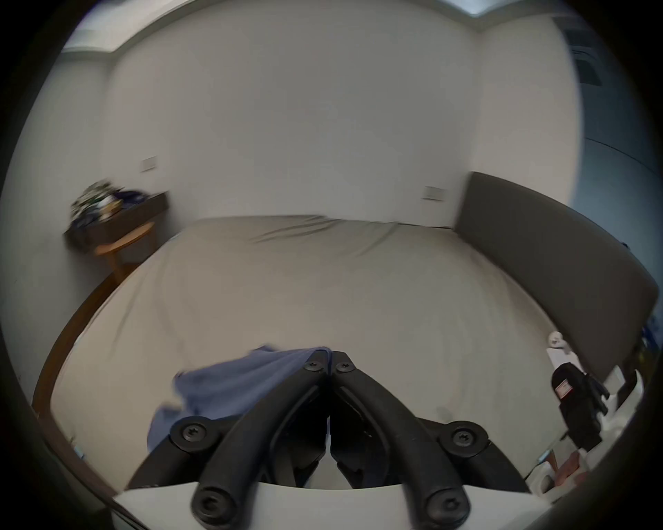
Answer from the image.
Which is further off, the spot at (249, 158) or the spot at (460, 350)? The spot at (249, 158), I'd say.
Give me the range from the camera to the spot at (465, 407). Somewhere near 12.6 in.
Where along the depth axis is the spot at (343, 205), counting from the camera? 50.1 in from the camera.
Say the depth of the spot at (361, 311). 24.6 in.
